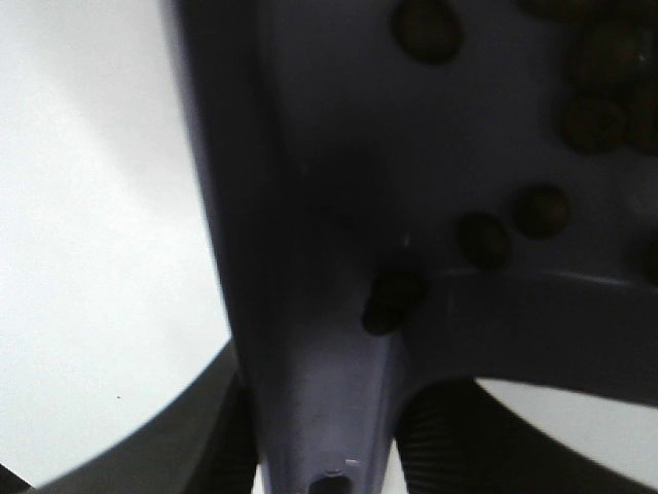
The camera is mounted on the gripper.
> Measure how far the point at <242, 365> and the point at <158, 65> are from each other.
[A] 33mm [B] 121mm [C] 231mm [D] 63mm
D
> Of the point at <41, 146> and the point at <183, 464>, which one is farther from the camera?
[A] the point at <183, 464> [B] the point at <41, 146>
B
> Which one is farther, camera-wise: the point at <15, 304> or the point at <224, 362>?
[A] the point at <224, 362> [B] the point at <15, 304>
B
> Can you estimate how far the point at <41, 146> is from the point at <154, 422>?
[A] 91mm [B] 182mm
A
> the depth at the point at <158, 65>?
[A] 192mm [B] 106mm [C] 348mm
B
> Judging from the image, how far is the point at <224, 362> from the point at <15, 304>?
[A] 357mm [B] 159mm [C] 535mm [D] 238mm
B
